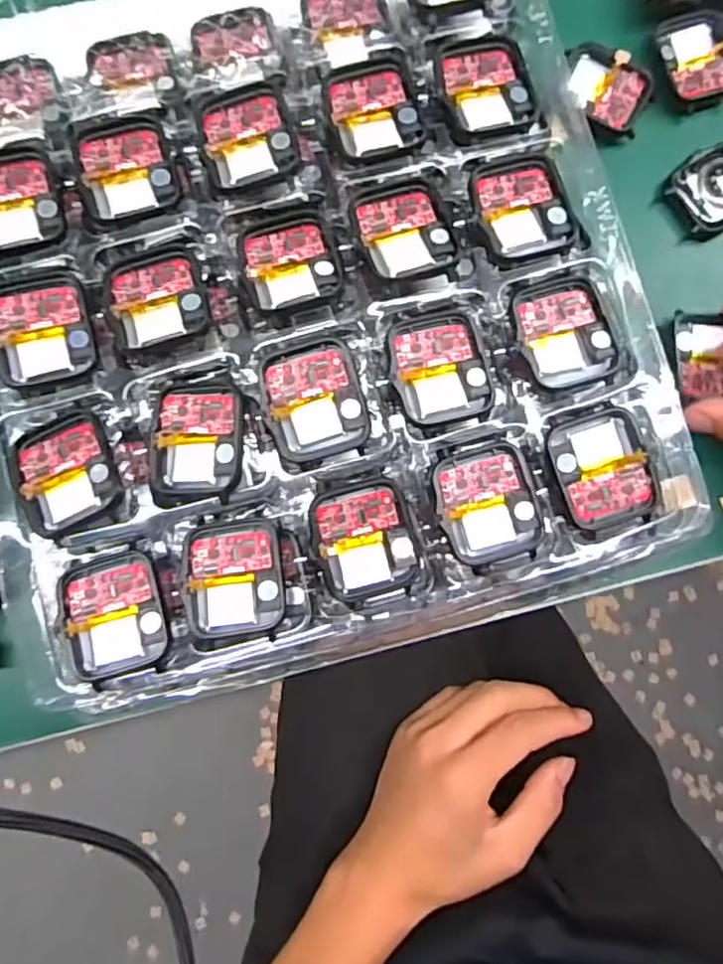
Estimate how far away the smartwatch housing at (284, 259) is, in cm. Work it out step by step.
Endpoints: (245, 284), (335, 254)
Real span ≈ 3.8 cm
Span in the image = sqrt((335 - 245)^2 + (284 - 254)^2) = 95 px
Focal length ≈ 630 px
Depth = focal length * real span / span in the image = 630 * 3.8 / 95 = 25.2 cm
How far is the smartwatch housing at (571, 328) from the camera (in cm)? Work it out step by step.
Endpoints: (549, 283), (579, 385)
Real span ≈ 4.2 cm
Span in the image = sqrt((579 - 549)^2 + (385 - 283)^2) = 106 px
Depth = focal length * real span / span in the image = 630 * 4.2 / 106 = 25.0 cm
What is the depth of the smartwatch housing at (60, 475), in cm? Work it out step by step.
Endpoints: (45, 426), (80, 529)
Real span ≈ 4.1 cm
Span in the image = sqrt((80 - 45)^2 + (529 - 426)^2) = 109 px
Depth = focal length * real span / span in the image = 630 * 4.1 / 109 = 23.7 cm
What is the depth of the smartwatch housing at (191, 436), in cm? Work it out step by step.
Endpoints: (196, 387), (196, 500)
Real span ≈ 4.3 cm
Span in the image = 500 - 387 = 113 px
Depth = focal length * real span / span in the image = 630 * 4.3 / 113 = 24.0 cm
